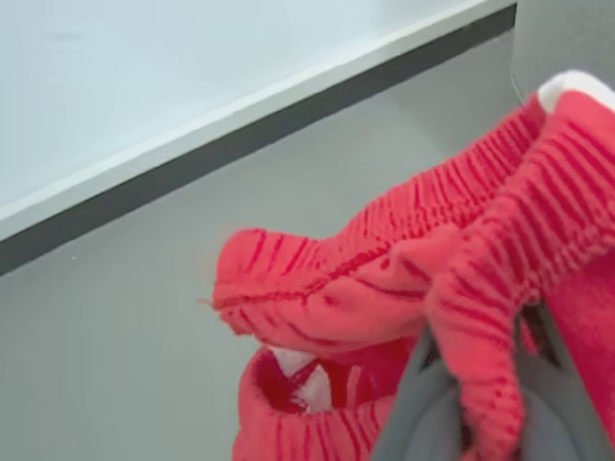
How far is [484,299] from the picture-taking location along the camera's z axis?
0.078 metres

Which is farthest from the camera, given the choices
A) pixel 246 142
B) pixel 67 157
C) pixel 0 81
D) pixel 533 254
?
pixel 246 142

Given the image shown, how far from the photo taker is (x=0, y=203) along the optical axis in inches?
23.98

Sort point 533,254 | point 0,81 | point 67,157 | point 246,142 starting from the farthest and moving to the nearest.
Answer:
point 246,142 > point 67,157 > point 0,81 > point 533,254

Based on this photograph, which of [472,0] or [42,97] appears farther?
[472,0]

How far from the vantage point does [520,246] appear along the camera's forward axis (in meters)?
0.080

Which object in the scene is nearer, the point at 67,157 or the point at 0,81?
the point at 0,81

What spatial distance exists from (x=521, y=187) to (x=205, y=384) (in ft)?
1.641

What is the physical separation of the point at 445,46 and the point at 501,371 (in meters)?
0.738

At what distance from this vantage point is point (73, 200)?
632mm

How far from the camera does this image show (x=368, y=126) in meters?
0.710

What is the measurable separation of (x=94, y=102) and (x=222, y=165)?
157 millimetres

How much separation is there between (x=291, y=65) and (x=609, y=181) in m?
0.609

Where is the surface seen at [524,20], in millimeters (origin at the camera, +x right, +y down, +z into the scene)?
(193, -194, 482)

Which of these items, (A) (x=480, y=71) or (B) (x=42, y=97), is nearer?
(B) (x=42, y=97)

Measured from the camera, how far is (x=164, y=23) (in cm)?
56.4

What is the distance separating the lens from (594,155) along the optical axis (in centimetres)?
7.7

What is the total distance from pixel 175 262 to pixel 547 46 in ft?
1.394

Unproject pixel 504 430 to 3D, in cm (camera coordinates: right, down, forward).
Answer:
(2.5, 2.7, 7.0)

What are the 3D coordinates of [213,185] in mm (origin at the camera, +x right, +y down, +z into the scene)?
(-101, -51, 690)

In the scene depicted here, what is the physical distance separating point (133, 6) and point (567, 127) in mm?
529

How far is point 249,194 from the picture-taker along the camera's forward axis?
673 millimetres

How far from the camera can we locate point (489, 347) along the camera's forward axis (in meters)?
0.075
